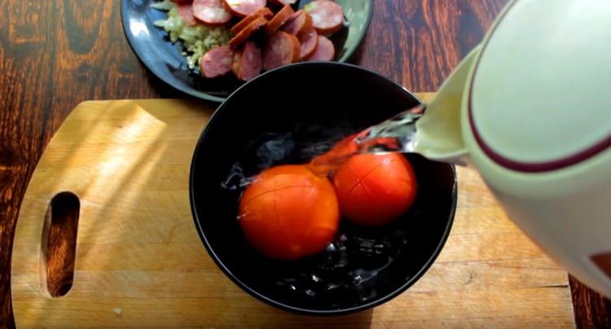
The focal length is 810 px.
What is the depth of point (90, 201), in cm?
62.5
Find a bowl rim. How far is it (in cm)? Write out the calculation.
Pixel: (299, 309)
Edge pixels: (199, 138), (419, 277)
Size in the image = √((419 − 199)² + (277 − 138)²) = 260 px
Physical size ≈ 16.7 cm
Depth = focal length × physical size / size in the image = 810 × 16.7 / 260 = 52.0 cm
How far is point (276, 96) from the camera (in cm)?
59.1
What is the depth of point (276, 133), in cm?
63.0
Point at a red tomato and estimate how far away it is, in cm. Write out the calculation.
Pixel: (289, 212)
Edge pixels: (239, 213), (339, 212)
Size in the image = √((339 − 239)² + (213 − 212)²) = 100 px
Physical size ≈ 7.0 cm
Depth = focal length × physical size / size in the image = 810 × 7.0 / 100 = 56.7 cm
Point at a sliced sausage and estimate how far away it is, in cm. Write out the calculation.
Pixel: (251, 19)
Edge pixels: (231, 30), (270, 10)
Size in the image = √((270 − 231)² + (30 − 10)²) = 44 px
Physical size ≈ 3.6 cm
Depth = focal length × physical size / size in the image = 810 × 3.6 / 44 = 66.3 cm
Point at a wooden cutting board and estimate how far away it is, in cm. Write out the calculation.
Pixel: (191, 285)
Edge pixels: (24, 208), (569, 293)
Size in the image = √((569 − 24)² + (293 − 208)²) = 552 px
Physical size ≈ 41.2 cm
Depth = focal length × physical size / size in the image = 810 × 41.2 / 552 = 60.5 cm
